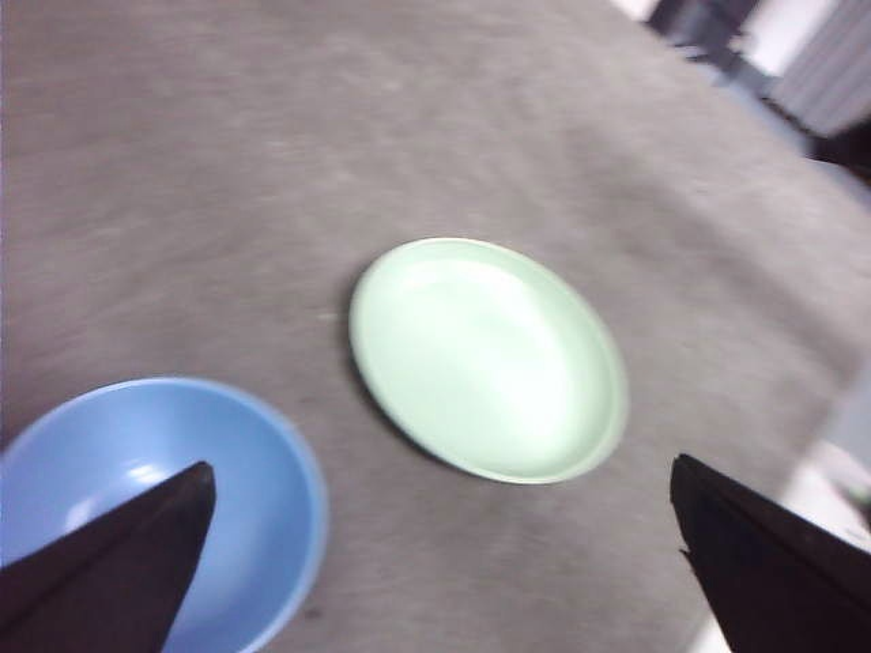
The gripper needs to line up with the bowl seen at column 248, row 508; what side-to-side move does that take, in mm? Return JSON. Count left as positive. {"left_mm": 103}
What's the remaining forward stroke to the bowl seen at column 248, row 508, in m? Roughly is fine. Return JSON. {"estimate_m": 0.16}
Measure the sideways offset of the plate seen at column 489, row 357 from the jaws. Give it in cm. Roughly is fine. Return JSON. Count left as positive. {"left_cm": -3}
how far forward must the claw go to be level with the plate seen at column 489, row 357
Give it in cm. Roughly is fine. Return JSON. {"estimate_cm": 32}
